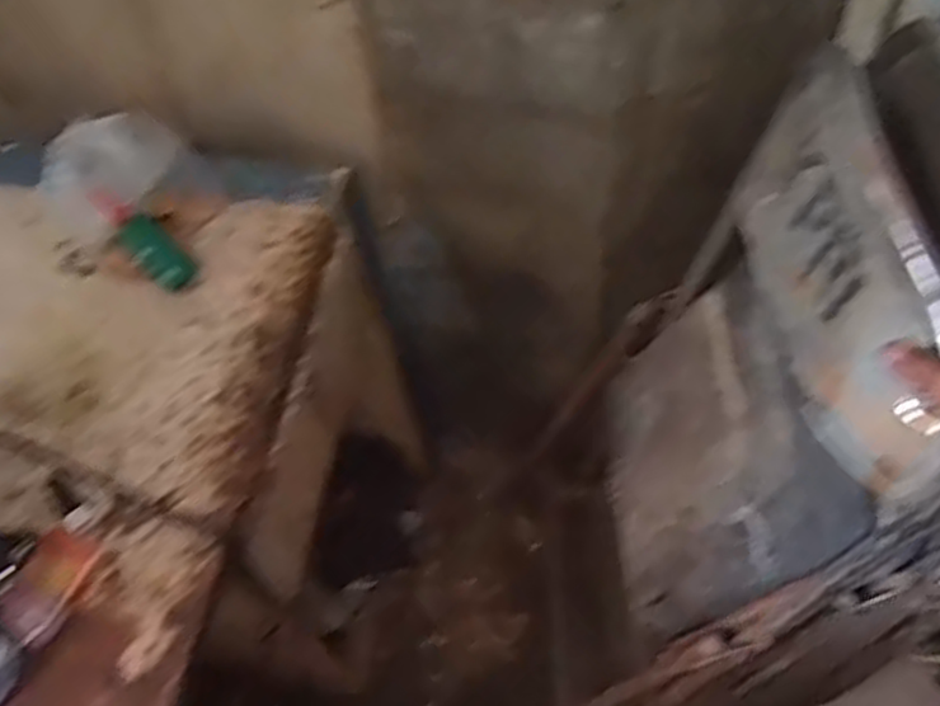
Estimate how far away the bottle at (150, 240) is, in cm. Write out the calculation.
Edges: (93, 189), (185, 287)
Physical span ≈ 13.0 cm
Span in the image = sqrt((185 - 93)^2 + (287 - 189)^2) = 134 px
Focal length ≈ 910 px
Depth = focal length * physical span / span in the image = 910 * 13.0 / 134 = 88.3 cm
